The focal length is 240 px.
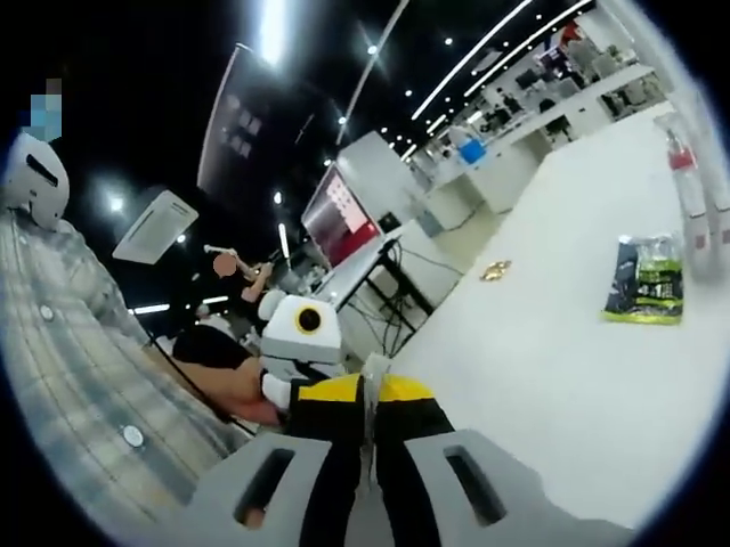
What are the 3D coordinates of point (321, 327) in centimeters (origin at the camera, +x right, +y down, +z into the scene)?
(-4.5, 5.6, 22.7)

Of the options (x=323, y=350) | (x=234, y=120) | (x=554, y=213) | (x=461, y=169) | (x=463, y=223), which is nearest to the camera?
(x=323, y=350)

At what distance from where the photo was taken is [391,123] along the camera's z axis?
4.96 metres

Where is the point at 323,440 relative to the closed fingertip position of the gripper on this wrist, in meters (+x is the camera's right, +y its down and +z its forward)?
(-0.025, -0.003, -0.068)

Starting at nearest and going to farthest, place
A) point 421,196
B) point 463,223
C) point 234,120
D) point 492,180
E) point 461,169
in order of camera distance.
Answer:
point 234,120 → point 492,180 → point 461,169 → point 463,223 → point 421,196

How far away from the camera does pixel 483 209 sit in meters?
3.62

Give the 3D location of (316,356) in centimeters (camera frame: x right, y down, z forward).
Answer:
(-4.9, 8.3, 21.9)

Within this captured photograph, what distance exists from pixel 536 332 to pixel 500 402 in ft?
0.36

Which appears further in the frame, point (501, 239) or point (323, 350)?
point (501, 239)

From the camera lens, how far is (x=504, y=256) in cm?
48.6

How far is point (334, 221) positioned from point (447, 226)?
3467 millimetres

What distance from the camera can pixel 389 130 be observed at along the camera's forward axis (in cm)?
502.1

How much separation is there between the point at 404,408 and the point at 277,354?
0.16m

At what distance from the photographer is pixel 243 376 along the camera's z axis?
23.5cm

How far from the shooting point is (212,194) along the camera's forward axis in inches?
30.84

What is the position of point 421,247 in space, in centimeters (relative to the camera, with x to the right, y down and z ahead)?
(48.7, -20.2, 216.0)

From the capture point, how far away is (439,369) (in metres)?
0.36

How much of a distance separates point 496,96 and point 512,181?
3282 millimetres

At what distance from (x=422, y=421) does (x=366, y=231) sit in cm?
56.4

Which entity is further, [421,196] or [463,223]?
[421,196]

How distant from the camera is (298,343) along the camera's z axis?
213mm

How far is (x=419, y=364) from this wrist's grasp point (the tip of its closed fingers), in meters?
0.31

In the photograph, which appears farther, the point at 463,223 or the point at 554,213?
the point at 463,223

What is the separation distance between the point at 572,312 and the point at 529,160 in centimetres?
293.1

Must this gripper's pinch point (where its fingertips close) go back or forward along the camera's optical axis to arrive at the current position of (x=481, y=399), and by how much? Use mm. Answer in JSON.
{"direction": "forward", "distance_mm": 117}

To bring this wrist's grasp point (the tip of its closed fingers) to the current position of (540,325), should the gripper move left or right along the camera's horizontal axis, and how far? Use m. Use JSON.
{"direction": "right", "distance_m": 0.225}

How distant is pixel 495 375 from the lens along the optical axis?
0.26 m
